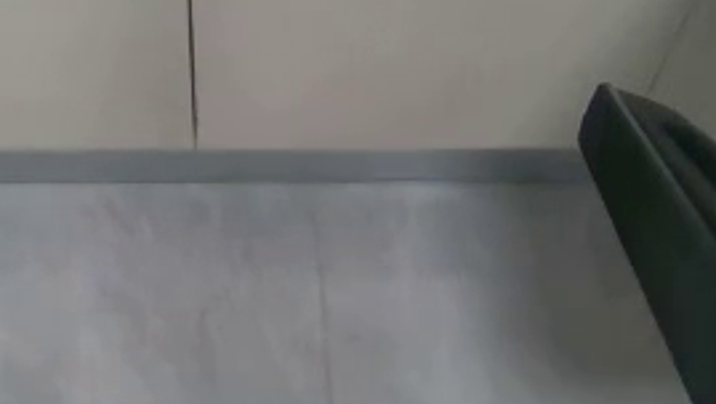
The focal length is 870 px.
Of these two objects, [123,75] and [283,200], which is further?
[283,200]

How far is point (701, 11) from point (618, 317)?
31.9 cm

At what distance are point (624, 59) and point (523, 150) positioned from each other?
0.629ft

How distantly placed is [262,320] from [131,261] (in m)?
0.16

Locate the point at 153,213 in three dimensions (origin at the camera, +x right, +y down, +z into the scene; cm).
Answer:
(-22.9, 1.3, 95.1)

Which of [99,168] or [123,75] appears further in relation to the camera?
[99,168]

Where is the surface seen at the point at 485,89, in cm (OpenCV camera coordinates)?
(11.5, -10.6, 83.3)

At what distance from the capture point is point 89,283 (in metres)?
0.89

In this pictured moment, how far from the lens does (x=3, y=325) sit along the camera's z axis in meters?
0.84

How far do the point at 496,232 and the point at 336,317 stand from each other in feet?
0.69

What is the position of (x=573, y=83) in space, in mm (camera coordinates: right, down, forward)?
(194, -110, 837)

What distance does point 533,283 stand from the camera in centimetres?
95.1

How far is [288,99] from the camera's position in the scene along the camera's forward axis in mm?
813

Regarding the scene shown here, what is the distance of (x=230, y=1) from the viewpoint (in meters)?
0.71

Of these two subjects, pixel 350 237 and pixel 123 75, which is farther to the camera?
pixel 350 237

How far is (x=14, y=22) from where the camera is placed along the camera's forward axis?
69.4cm

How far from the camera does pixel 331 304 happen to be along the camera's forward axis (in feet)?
2.97

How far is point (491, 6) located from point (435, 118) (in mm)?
142

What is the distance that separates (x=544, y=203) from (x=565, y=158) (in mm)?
57

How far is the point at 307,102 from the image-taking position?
820mm

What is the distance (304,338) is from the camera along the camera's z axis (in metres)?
0.88
